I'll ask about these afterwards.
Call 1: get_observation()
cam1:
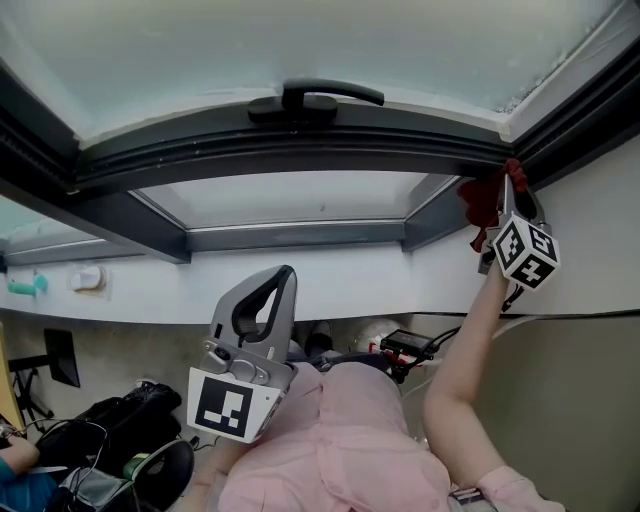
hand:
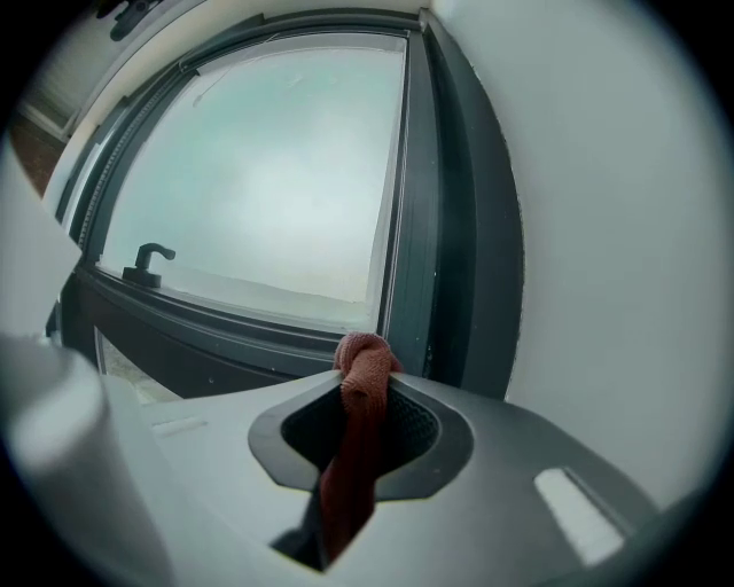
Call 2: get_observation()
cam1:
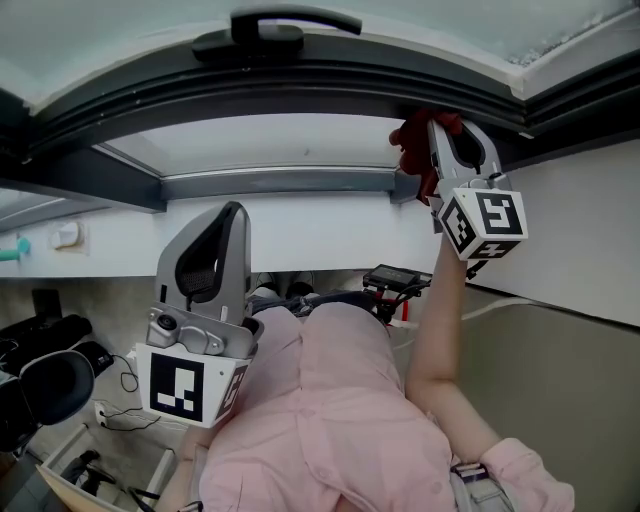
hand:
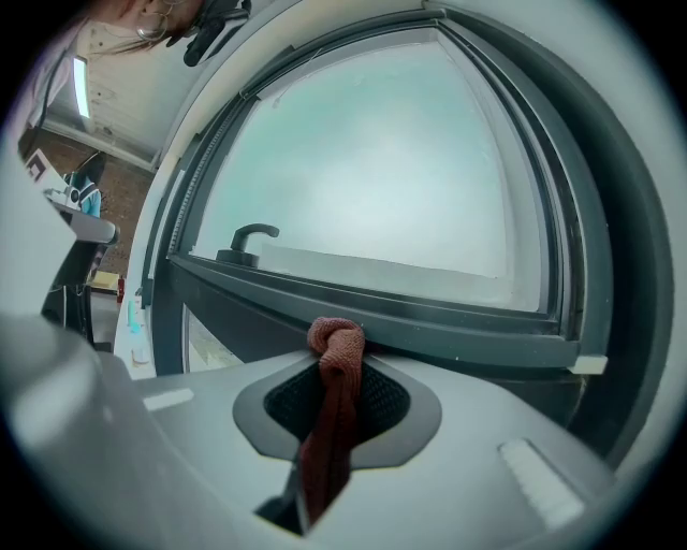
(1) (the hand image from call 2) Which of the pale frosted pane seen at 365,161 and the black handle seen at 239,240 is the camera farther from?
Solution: The black handle.
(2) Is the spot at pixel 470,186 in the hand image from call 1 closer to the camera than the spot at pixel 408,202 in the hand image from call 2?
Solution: Yes.
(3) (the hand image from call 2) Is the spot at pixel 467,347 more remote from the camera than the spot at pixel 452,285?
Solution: No.
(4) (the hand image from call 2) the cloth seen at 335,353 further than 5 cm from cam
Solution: Yes.
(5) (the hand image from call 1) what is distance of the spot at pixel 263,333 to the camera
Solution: About 13.8 cm.
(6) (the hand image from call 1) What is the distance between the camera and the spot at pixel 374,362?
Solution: About 7.2 cm.
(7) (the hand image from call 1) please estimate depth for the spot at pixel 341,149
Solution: About 22.3 cm.
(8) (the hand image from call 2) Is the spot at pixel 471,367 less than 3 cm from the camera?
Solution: No.
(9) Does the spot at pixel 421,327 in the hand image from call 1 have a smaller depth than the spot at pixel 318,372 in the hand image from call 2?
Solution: No.
